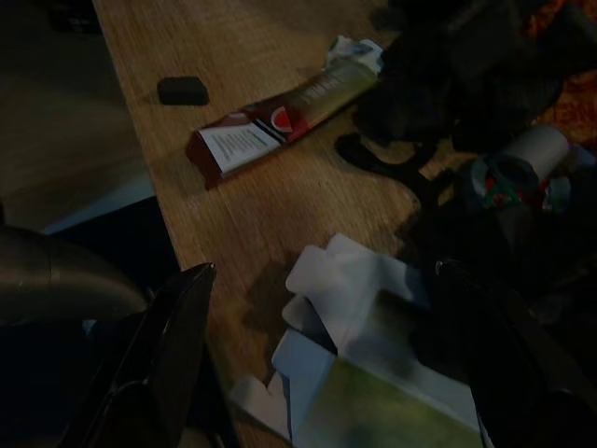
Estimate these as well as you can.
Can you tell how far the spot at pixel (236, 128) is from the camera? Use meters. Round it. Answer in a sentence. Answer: From the viewpoint of this photo, the spot at pixel (236, 128) is 0.19 m away.
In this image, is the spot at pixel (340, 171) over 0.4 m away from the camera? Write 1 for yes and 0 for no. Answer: 0
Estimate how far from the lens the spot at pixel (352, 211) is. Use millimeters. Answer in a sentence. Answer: The spot at pixel (352, 211) appears at a camera distance of 193 mm.
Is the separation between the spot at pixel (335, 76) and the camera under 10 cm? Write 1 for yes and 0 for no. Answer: 0
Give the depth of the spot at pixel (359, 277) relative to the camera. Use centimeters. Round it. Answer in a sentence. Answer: The camera sees the spot at pixel (359, 277) at a depth of 16 cm.
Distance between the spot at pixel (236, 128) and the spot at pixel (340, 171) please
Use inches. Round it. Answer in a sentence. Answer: The spot at pixel (340, 171) lies at a distance from the spot at pixel (236, 128) of about 2 in.
